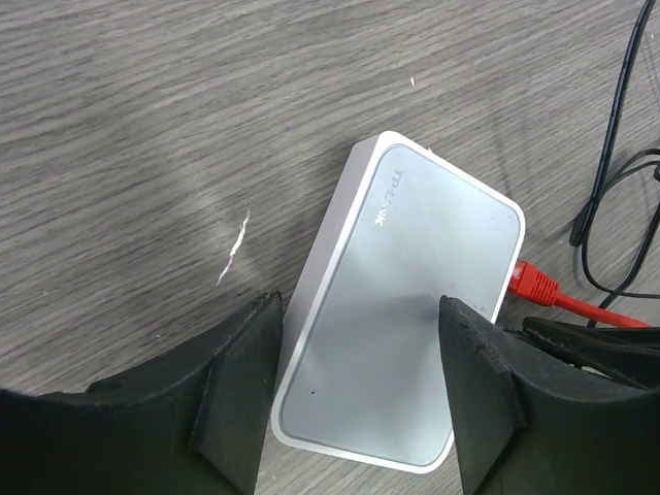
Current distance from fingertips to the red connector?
I'd put it at 7.3 centimetres.
